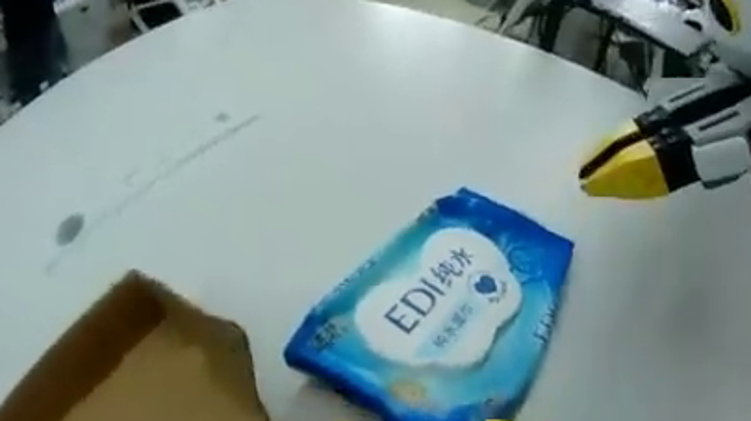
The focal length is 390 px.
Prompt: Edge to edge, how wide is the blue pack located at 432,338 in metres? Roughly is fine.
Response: 0.12 m

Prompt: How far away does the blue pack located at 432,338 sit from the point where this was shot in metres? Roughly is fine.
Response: 0.21 m

